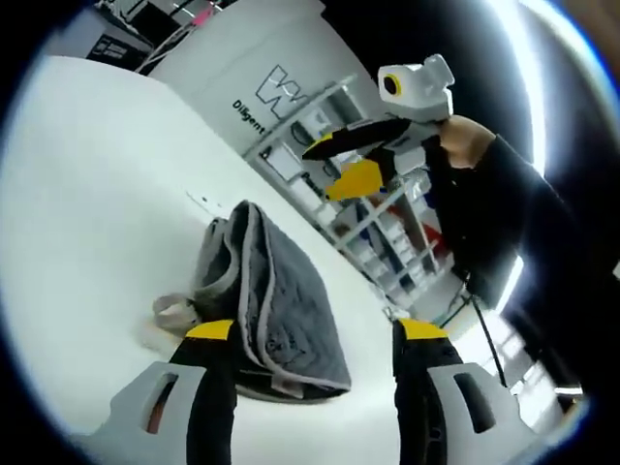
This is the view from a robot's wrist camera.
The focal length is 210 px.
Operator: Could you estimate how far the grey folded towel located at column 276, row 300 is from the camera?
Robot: roughly 14.5 centimetres
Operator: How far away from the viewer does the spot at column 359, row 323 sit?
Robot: roughly 50.3 centimetres
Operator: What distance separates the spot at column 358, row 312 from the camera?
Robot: roughly 57.1 centimetres
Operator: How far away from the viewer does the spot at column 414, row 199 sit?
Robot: roughly 274.3 centimetres
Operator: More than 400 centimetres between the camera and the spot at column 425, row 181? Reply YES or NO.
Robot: NO
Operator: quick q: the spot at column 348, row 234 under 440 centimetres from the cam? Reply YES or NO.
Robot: YES
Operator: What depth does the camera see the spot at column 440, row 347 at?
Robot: roughly 6.9 centimetres
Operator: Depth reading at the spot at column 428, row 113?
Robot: roughly 15.8 centimetres
